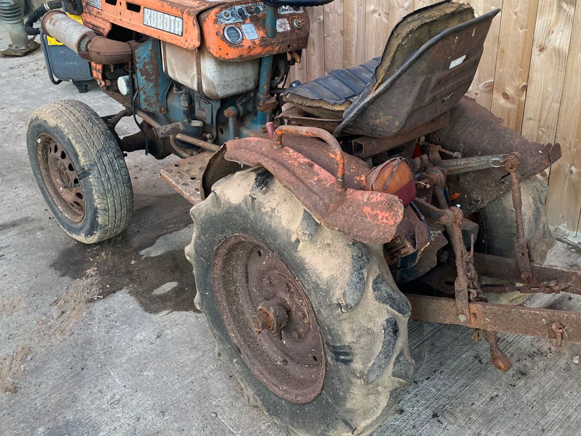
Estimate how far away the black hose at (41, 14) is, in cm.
358.8
